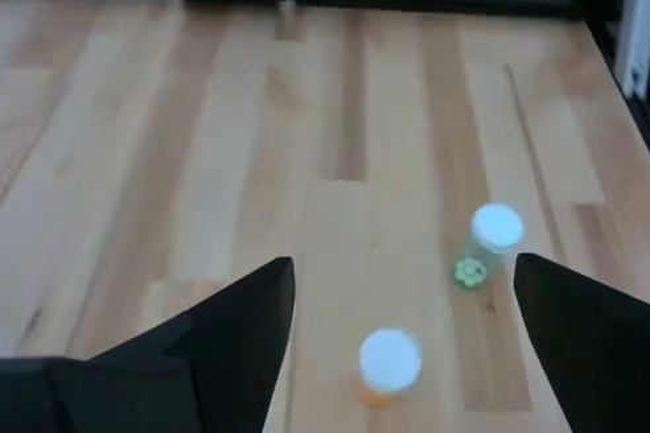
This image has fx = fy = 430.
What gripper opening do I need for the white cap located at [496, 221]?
about 2.8 centimetres
